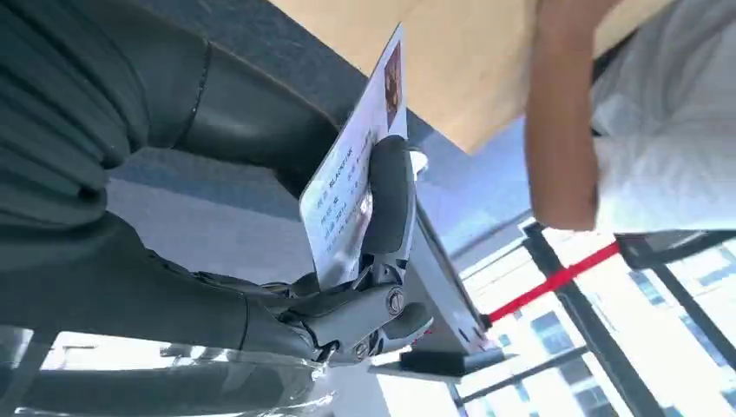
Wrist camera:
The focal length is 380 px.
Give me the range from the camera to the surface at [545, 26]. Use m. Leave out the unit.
0.400
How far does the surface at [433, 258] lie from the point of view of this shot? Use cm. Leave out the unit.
130.3
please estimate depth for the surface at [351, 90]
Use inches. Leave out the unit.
54.4
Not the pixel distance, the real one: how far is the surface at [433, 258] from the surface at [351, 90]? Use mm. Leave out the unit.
676
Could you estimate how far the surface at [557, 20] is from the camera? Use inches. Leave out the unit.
15.3
